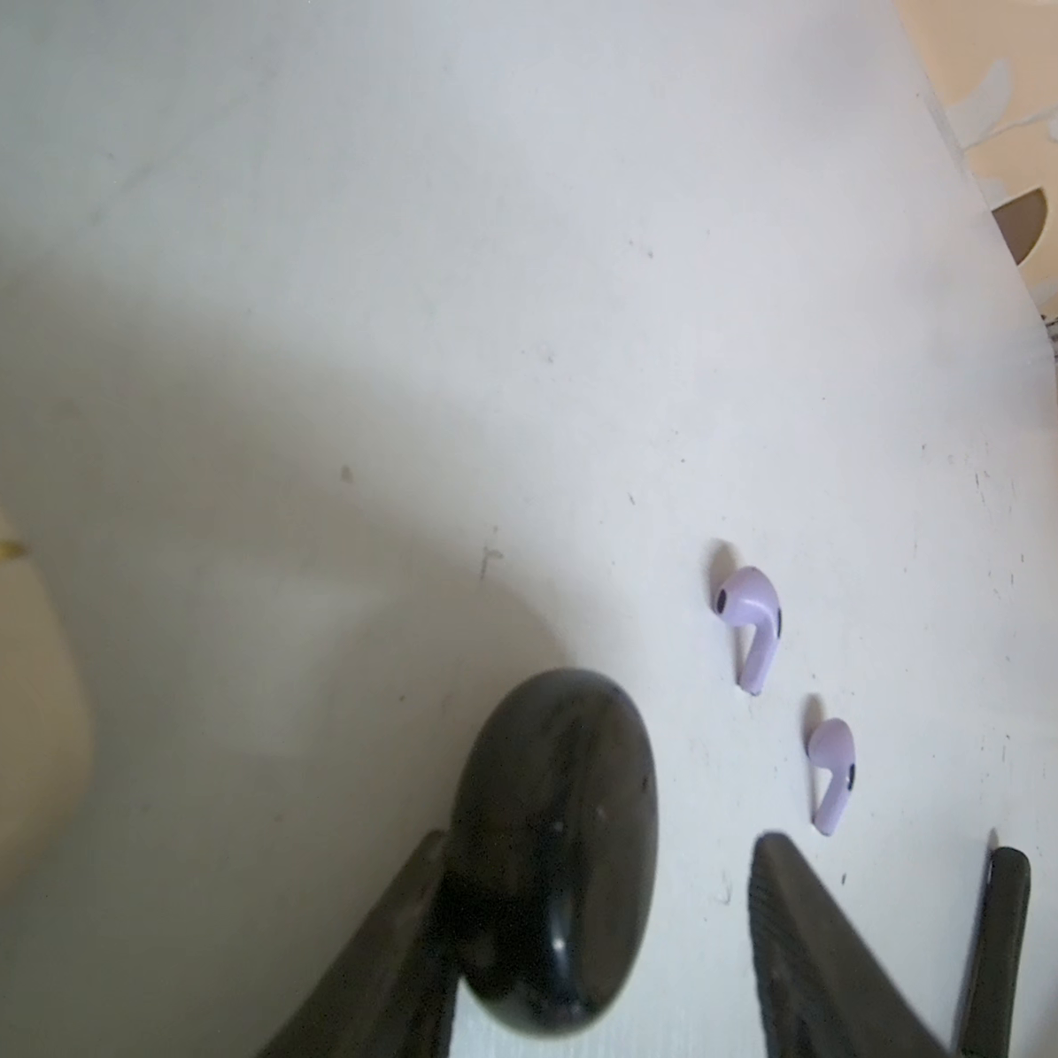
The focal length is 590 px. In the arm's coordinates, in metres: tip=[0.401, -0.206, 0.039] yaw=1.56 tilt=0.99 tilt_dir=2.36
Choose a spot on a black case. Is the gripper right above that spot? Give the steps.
Black case: at (552, 854)
Spot straight below the gripper: (604, 874)
Error right in the image ~ -0.015 m
Error up in the image ~ 0.007 m
Image right, in the arm's axes = (cos(yaw), sin(yaw)) = (cos(1.56), sin(1.56)) = (0.011, 1.000)
Image up, in the arm's axes = (-sin(yaw), cos(yaw)) = (-1.000, 0.011)
Move = error right * image right + error up * image up = -0.015 * (0.011, 1.000) + 0.007 * (-1.000, 0.011) = (-0.007, -0.015) m
Target = tip + move = (0.401, -0.206) + (-0.007, -0.015) = (0.394, -0.221) m
Length of the move = sqrt((-0.007)**2 + (-0.015)**2) = 0.017 m
Lined up (within 0.02 m)? 0.017 < 0.02, so yes
